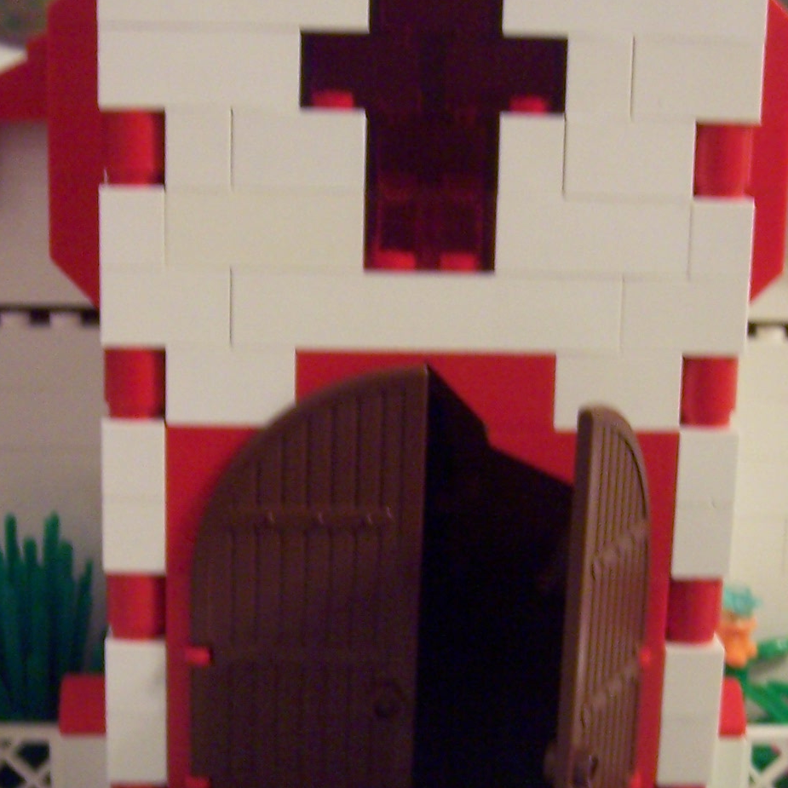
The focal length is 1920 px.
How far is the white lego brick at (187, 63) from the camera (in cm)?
23.1
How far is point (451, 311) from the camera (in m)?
0.24
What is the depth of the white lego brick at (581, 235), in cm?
24.0
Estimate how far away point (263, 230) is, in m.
0.23
